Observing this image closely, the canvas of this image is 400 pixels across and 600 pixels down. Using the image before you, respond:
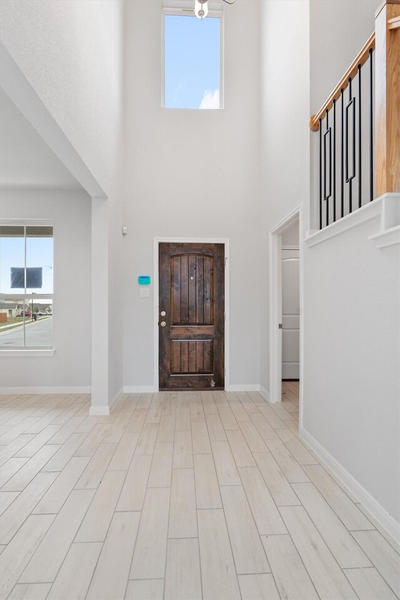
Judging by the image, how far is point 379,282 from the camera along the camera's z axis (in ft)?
6.44

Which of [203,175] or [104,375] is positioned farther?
[203,175]

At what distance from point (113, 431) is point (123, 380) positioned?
1450 millimetres

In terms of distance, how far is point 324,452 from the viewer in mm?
2652

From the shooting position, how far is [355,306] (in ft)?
7.30

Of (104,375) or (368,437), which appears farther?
(104,375)

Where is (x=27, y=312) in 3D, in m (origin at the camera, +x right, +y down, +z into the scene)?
(-2.30, 0.16, 4.72)

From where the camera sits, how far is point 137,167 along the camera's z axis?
4805 millimetres

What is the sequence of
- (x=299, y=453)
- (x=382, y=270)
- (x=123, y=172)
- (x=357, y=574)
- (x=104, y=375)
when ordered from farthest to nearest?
1. (x=123, y=172)
2. (x=104, y=375)
3. (x=299, y=453)
4. (x=382, y=270)
5. (x=357, y=574)

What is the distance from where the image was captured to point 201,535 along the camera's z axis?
1813 mm

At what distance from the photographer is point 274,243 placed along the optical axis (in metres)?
4.32

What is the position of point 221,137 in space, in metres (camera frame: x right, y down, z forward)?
(0.30, -2.25, 4.87)

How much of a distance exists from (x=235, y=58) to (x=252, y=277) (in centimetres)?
306

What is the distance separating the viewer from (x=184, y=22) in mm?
5039

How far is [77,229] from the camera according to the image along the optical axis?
4.68 m

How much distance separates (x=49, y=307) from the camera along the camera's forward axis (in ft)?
15.5

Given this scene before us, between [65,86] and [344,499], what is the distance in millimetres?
3204

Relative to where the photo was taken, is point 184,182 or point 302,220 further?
point 184,182

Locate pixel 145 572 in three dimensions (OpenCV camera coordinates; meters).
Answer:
(-0.24, 1.21, 1.57)

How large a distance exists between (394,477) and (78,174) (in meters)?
3.19

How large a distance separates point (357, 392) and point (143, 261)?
332 centimetres

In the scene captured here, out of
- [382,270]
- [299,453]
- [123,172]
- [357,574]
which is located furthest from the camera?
[123,172]

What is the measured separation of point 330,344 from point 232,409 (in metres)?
1.79
